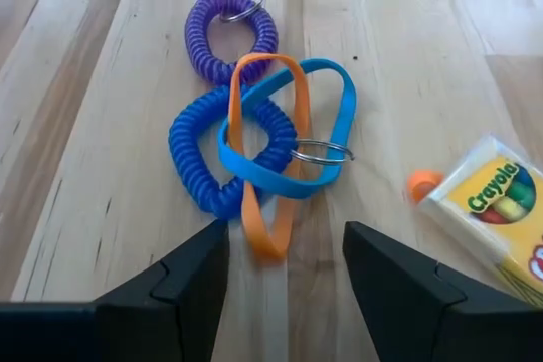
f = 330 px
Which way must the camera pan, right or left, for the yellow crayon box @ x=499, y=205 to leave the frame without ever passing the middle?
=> left
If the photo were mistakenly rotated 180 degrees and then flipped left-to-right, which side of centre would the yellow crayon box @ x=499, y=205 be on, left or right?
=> right
